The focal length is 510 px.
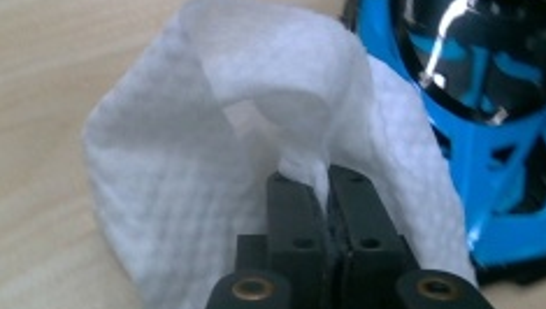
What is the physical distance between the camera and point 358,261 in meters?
0.069

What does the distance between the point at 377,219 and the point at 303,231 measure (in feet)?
0.039

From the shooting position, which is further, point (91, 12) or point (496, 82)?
point (91, 12)

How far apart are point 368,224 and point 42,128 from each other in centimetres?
8.5

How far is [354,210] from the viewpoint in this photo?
0.079m

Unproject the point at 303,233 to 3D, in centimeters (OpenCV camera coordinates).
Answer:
(0.4, 1.2, 7.4)

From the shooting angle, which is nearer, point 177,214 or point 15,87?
point 177,214

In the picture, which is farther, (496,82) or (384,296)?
(496,82)

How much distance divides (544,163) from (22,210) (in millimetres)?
114

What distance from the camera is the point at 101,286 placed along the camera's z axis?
0.344 ft

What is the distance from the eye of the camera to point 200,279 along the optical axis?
0.089m

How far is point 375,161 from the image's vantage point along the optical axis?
0.090m

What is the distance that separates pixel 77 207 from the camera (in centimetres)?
11.3

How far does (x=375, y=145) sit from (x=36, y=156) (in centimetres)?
7.9

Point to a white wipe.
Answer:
[261, 131]

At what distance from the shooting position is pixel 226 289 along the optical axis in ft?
0.213

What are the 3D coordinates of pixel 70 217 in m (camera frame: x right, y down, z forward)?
(-0.045, 0.014, 0.111)

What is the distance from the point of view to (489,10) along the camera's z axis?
0.383 ft
